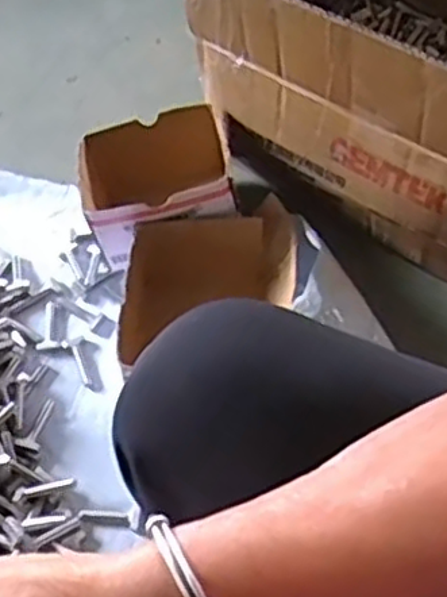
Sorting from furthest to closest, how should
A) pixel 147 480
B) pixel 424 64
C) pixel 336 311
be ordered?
pixel 336 311, pixel 424 64, pixel 147 480

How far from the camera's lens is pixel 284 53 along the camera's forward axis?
705 mm

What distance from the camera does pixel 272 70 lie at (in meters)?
0.743

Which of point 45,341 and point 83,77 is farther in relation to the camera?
point 83,77

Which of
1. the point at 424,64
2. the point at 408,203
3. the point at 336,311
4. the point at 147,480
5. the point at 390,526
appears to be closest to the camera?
the point at 390,526

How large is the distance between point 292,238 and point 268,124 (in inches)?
4.83

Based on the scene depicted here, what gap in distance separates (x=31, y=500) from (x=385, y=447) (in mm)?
481

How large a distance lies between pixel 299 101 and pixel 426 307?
0.245 metres

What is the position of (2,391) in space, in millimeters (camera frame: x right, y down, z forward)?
(-206, 86, 771)

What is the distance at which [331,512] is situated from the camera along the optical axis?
29.1 centimetres

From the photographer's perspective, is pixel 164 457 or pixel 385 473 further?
pixel 164 457

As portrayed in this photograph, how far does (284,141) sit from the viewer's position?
801 mm

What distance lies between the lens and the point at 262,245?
80.3cm

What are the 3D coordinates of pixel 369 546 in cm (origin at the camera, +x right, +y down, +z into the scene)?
(5.2, 8.7, 28.3)

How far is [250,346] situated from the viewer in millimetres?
376

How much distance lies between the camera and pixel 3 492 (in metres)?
0.721

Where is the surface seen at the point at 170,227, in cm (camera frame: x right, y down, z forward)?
(-5.0, -6.8, 76.6)

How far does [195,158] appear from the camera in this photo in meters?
0.859

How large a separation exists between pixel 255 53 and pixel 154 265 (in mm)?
225

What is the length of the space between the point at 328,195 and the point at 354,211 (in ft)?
0.103

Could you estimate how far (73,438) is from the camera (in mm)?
762

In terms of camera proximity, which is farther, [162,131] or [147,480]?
[162,131]

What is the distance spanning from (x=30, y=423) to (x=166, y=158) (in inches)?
12.03
